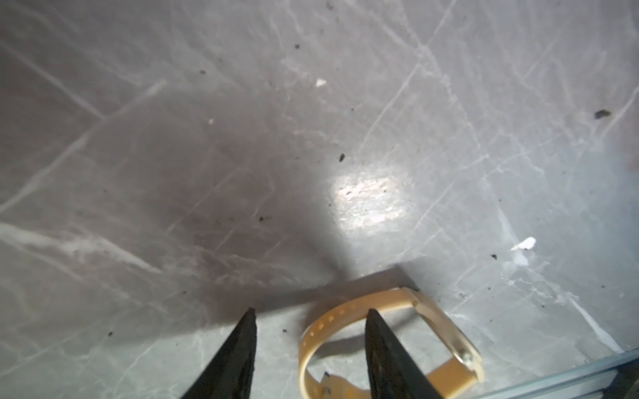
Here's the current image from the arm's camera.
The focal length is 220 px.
[request] From the camera, how far is the spot at pixel [319, 81]?
[A] 4.5cm
[B] 7.1cm
[reply] B
[request] which is nearer, the spot at pixel [573, 286] or the spot at pixel [48, 265]
[A] the spot at pixel [573, 286]
[B] the spot at pixel [48, 265]
[reply] B
[request] Need the closer of the spot at pixel [432, 294] and the spot at pixel [215, 223] to the camera.
[A] the spot at pixel [432, 294]
[B] the spot at pixel [215, 223]
[reply] B
[request] Say the depth of the spot at pixel [475, 174].
[A] 9.4cm
[B] 29.4cm
[C] 52.1cm
[D] 16.6cm
[reply] A
[request] What's the range from the camera to the spot at pixel [464, 218]?
[A] 10.1cm
[B] 2.6cm
[C] 5.2cm
[reply] A
